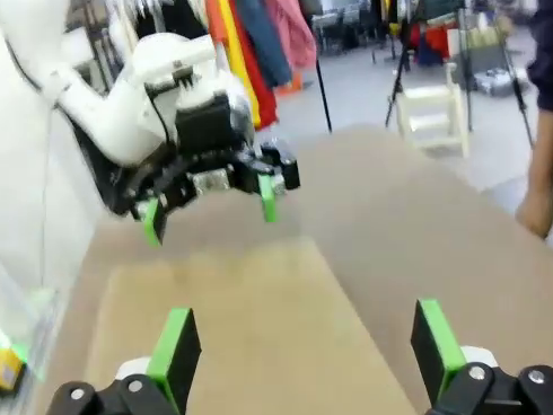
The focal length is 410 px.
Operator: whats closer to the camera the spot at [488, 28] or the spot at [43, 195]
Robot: The spot at [43, 195].
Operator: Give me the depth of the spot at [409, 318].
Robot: Roughly 1.2 feet.
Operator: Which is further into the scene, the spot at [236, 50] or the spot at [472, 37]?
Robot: The spot at [472, 37].
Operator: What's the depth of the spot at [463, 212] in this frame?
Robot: Roughly 1.6 feet.
